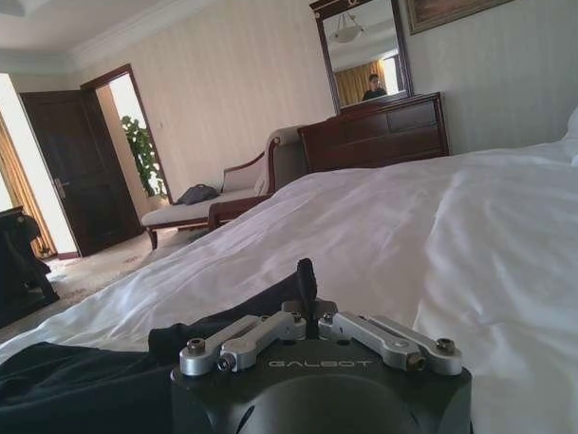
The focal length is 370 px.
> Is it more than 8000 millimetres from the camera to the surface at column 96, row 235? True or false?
false
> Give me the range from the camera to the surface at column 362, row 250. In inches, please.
24.2
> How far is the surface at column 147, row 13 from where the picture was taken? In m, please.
3.998
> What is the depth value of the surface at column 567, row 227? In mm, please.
526
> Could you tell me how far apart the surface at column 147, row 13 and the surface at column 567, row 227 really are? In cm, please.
454.0
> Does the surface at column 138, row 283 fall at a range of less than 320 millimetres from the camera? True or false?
false
